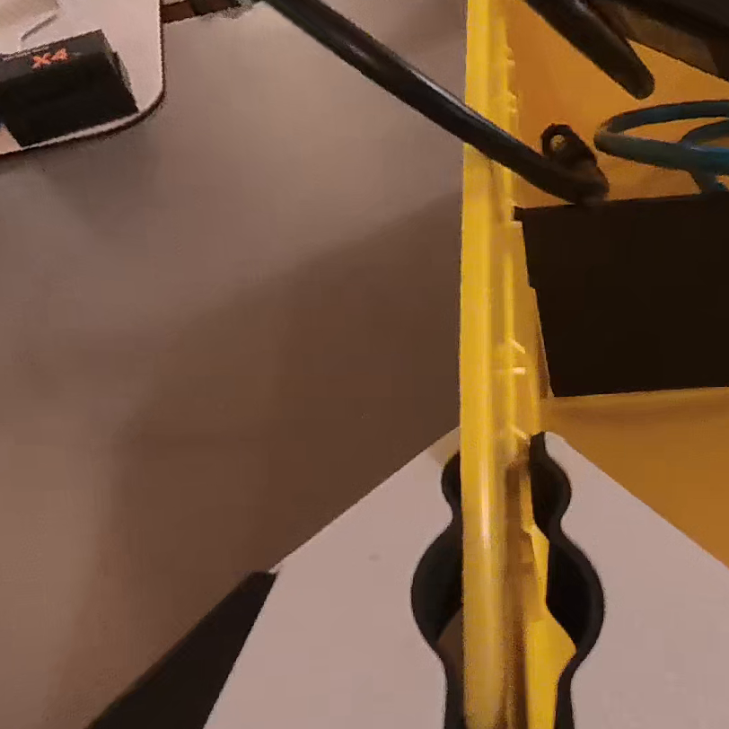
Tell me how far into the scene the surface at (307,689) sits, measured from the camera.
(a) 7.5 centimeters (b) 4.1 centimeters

(a) 7.5 centimeters

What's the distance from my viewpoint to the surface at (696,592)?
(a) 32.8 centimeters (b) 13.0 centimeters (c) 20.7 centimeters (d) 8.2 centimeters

(d) 8.2 centimeters

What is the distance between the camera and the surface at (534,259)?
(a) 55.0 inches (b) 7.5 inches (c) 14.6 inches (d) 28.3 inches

(b) 7.5 inches

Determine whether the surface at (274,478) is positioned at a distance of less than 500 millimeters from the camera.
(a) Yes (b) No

(a) Yes

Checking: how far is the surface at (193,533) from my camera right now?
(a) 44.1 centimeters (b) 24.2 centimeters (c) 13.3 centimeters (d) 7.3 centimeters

(b) 24.2 centimeters

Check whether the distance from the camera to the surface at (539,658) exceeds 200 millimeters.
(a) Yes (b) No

(b) No

